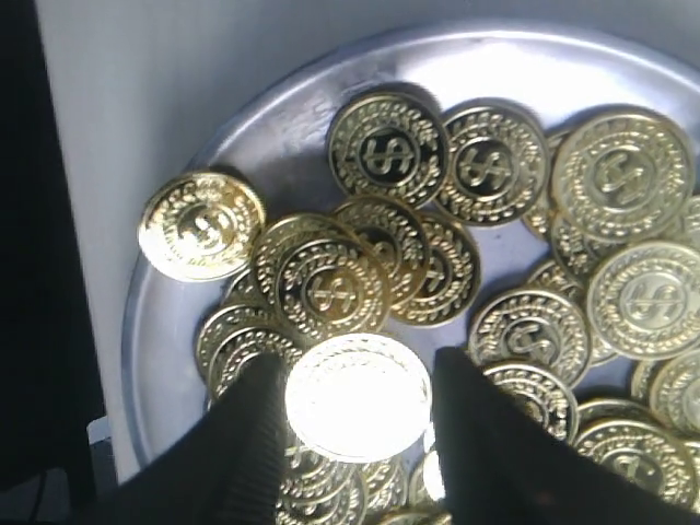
The surface at (x=489, y=263) sits 159 millimeters from the camera.
The surface at (x=275, y=44) sits 154 millimeters from the camera.
The surface at (x=678, y=458) sits 153 millimeters from the camera.
The surface at (x=167, y=279) sits 158 millimeters from the camera.
The surface at (x=79, y=255) sits 172 millimeters from the camera.
